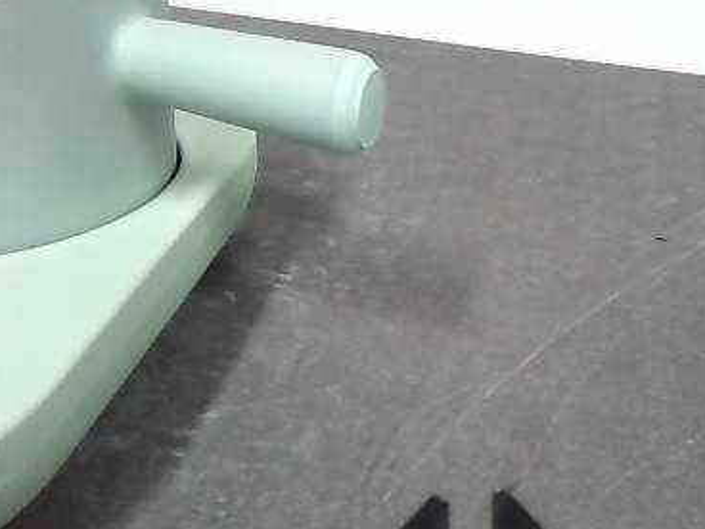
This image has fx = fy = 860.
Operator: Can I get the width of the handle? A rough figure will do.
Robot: 29 mm
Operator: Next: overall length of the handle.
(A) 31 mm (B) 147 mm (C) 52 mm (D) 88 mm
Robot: (D)
